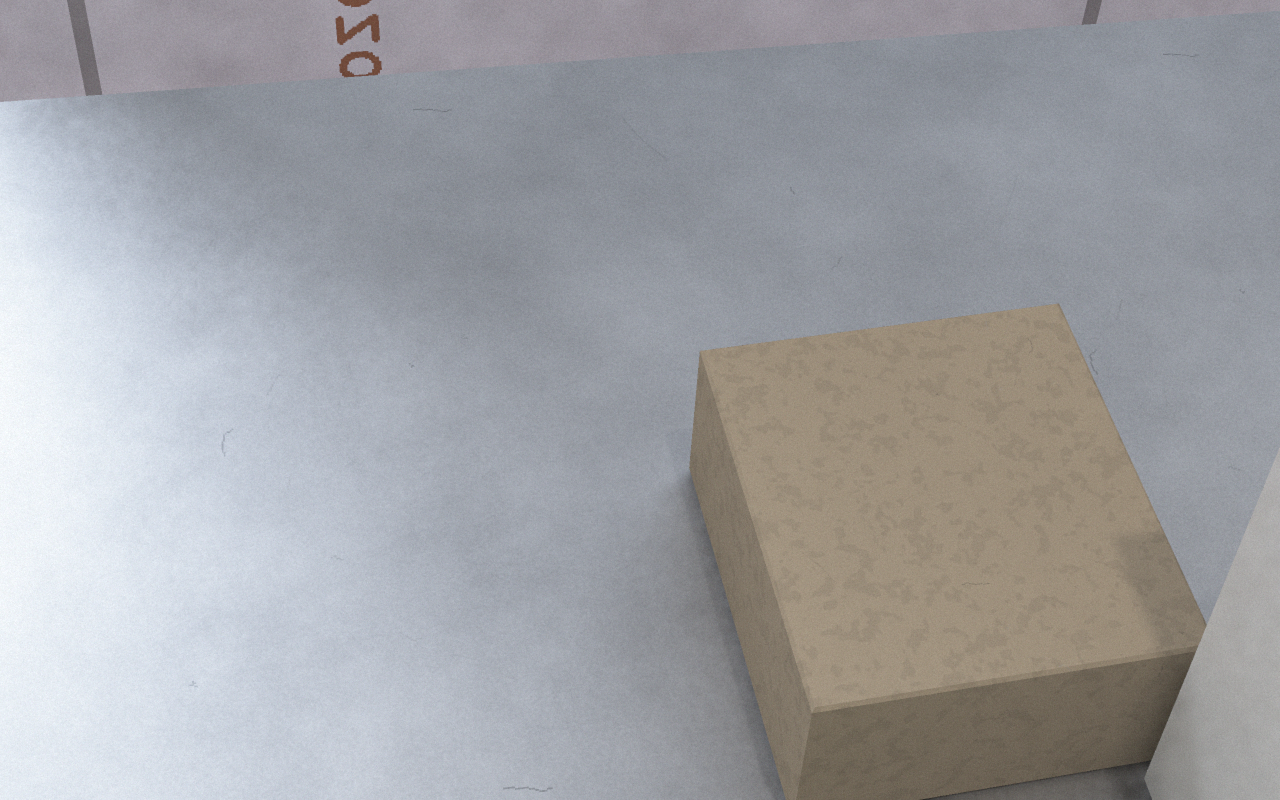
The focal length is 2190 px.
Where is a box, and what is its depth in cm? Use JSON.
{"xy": [938, 557], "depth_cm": 45.2}
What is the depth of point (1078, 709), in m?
0.448
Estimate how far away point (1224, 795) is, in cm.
42.7
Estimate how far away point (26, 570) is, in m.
0.494
